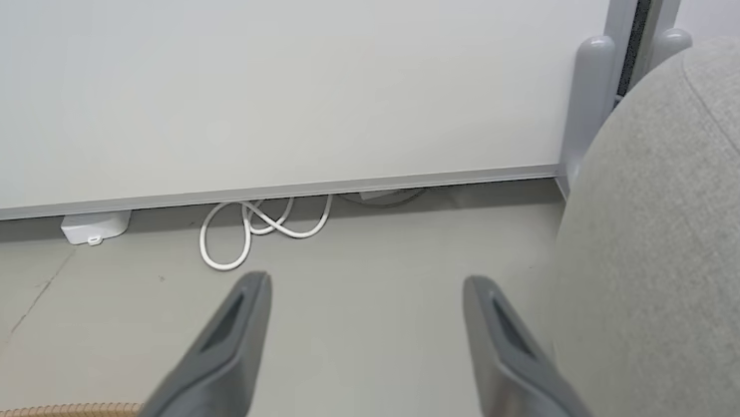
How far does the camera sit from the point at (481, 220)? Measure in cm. 69.3 centimeters
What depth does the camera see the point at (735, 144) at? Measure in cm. 21.2 centimeters
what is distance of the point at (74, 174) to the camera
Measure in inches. 26.5 inches
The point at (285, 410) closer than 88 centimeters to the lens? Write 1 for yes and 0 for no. 1
